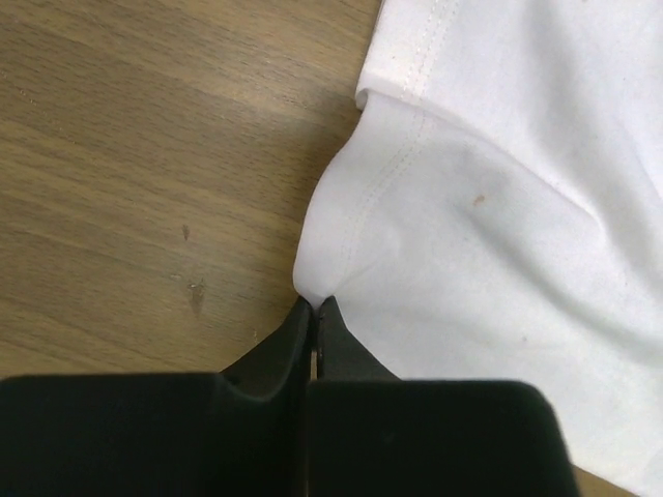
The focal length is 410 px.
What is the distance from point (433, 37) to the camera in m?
0.130

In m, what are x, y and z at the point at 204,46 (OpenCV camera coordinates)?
(-0.042, -0.067, 0.129)

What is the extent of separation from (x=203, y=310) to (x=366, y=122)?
0.296ft

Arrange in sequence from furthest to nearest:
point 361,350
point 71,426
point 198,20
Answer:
point 198,20 > point 361,350 > point 71,426

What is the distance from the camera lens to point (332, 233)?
145mm

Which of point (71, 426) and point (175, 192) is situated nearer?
point (71, 426)

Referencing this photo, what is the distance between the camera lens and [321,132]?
0.452 ft

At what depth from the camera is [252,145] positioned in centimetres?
13.8

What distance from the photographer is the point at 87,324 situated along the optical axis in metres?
0.153

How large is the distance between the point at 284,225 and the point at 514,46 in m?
0.097

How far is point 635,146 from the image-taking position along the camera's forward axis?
138 millimetres

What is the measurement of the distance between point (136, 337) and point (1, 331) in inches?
1.99

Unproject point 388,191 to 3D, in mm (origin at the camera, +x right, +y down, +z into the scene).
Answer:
(19, -22, 142)

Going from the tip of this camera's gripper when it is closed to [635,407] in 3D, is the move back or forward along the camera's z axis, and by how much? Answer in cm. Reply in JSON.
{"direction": "forward", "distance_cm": 2.0}

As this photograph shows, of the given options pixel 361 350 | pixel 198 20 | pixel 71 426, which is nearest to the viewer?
pixel 71 426

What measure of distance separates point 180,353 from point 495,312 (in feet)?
0.401

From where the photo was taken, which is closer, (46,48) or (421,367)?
(46,48)

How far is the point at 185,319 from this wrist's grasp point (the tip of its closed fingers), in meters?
0.051

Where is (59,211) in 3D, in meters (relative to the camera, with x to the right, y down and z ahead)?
(-0.097, -0.015, 0.142)

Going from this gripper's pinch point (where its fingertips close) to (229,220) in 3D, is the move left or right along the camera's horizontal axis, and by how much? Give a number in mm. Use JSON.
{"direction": "left", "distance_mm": 31}

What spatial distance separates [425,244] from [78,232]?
125mm

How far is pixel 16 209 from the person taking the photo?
14.1 cm

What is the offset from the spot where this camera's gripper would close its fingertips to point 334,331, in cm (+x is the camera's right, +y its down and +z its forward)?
(0.6, 0.2, -4.3)

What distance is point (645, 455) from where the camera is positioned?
0.573ft

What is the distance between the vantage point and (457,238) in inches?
5.74

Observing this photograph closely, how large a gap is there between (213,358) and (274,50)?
0.374ft
